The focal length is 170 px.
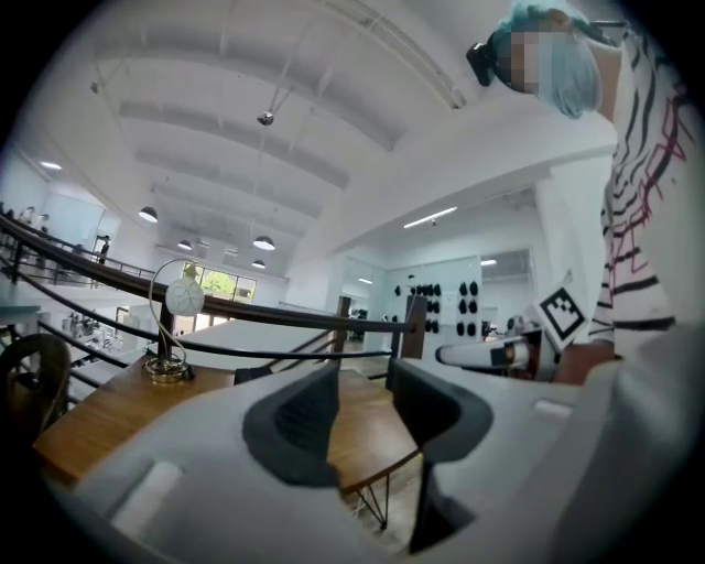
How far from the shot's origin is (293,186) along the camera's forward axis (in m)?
4.014

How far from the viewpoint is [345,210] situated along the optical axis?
3511mm

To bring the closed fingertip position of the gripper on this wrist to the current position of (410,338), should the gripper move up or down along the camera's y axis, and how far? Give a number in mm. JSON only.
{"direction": "down", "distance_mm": 572}

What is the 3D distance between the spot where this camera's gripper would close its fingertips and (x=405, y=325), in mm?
1661

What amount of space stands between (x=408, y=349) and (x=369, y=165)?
3600 mm

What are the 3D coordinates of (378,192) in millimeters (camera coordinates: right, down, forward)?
(344, -1526, 2629)

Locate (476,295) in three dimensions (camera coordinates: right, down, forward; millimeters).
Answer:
(2714, 331, 3351)

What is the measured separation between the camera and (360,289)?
17.608 feet

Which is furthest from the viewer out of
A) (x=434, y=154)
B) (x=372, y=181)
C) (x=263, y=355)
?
(x=372, y=181)

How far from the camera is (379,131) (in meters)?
2.501

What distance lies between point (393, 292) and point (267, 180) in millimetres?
4988

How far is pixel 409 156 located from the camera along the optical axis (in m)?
2.163

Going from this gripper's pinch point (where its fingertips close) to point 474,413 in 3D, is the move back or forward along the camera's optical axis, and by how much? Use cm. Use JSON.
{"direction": "back", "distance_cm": 6.9}

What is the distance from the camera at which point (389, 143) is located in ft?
8.684

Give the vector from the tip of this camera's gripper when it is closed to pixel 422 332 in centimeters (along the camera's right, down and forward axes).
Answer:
(72.4, 52.6, 167.3)

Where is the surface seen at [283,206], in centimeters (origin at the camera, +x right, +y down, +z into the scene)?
(-230.8, -232.6, 464.9)

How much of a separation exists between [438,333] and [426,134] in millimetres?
4150

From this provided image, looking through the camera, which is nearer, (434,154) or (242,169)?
(434,154)

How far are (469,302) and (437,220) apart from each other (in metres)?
2.245

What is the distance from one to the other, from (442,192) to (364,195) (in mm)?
1791

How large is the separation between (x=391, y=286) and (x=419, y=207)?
12.436 feet

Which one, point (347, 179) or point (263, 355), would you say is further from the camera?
point (347, 179)

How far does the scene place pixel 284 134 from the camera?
259.8 centimetres

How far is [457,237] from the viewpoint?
3.761 meters

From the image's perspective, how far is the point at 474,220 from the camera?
3437 millimetres

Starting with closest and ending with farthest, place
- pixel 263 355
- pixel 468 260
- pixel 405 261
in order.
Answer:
1. pixel 263 355
2. pixel 468 260
3. pixel 405 261

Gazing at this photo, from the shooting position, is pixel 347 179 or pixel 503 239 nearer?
pixel 503 239
